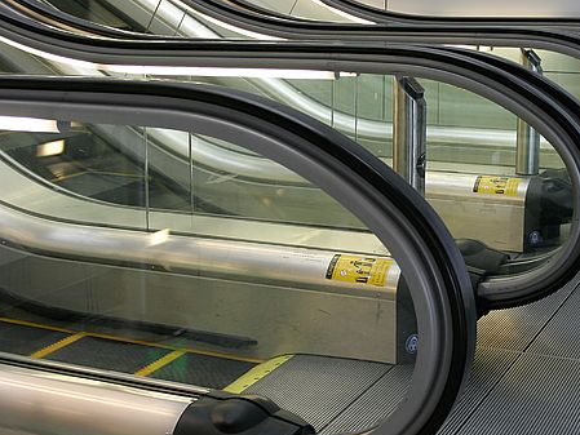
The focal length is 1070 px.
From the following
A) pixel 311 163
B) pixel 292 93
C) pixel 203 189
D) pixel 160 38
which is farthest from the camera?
pixel 160 38

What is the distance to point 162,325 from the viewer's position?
2.32m

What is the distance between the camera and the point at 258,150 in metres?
2.06

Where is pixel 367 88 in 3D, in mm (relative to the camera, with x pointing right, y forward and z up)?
(244, 3343, 405)

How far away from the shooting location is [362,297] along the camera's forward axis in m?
2.36

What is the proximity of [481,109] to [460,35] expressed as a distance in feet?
4.44

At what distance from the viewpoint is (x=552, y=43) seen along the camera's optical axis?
4.72 metres

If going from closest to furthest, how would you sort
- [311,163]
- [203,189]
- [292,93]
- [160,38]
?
[311,163] < [203,189] < [292,93] < [160,38]

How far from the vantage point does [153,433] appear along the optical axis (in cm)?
221

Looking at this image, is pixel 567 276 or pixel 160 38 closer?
pixel 567 276

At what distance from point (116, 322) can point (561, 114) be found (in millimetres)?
1767

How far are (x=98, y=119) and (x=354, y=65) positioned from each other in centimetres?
147

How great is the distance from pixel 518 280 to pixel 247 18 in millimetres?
2575

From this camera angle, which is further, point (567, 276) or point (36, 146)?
point (567, 276)

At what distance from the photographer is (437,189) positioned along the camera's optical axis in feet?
11.7

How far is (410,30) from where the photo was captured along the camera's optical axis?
4831 millimetres

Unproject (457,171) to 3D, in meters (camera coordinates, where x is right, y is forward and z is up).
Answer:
(0.57, 3.58, 0.16)

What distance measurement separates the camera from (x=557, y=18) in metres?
5.93

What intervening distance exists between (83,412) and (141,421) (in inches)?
5.8

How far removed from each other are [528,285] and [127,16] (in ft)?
8.94

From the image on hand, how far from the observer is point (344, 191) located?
1.99 meters

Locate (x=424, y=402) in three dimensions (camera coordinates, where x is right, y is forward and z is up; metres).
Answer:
(0.25, 1.99, -0.35)

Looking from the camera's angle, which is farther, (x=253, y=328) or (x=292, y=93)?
(x=292, y=93)
